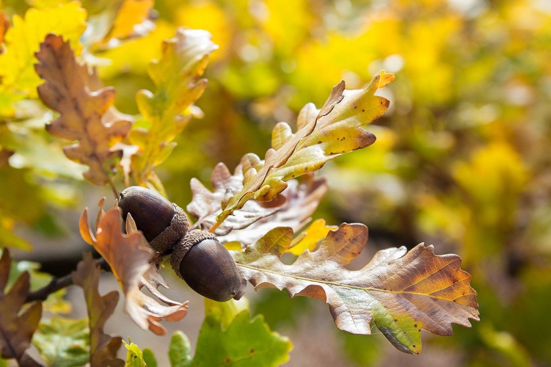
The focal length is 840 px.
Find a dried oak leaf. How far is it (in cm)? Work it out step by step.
Location: (371, 286)
Endpoints: (233, 253), (476, 309)
Apparent size = √((476 − 233)² + (309 − 253)²) = 249 px
Real size ≈ 8.5 cm
Distance from the camera = focal length × real size ÷ apparent size = 840 × 8.5 ÷ 249 = 28.7 cm
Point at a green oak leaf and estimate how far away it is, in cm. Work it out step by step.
Location: (311, 142)
Endpoints: (216, 218), (393, 77)
Apparent size = √((393 − 216)² + (218 − 77)²) = 226 px
Real size ≈ 7.8 cm
Distance from the camera = focal length × real size ÷ apparent size = 840 × 7.8 ÷ 226 = 29.0 cm
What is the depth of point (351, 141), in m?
0.287
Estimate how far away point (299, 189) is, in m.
0.371
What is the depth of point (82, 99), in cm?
33.4
